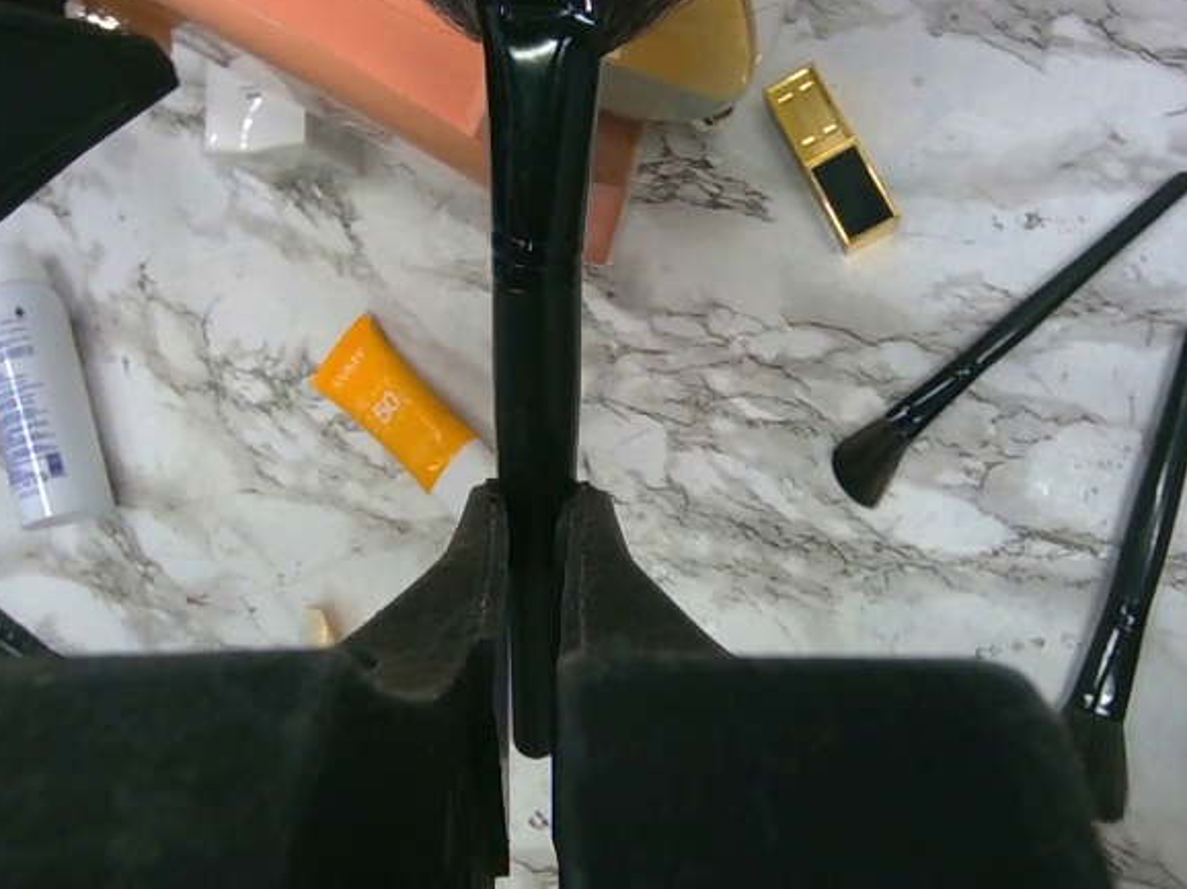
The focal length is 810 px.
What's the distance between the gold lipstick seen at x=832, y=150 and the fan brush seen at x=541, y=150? Roughly 24.8 cm in a straight line.
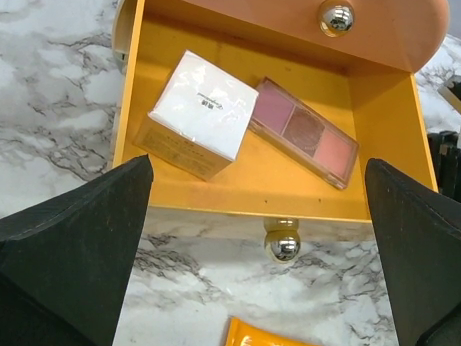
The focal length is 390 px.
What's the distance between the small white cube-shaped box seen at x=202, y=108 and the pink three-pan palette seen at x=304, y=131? Roughly 10.8 cm in a straight line.
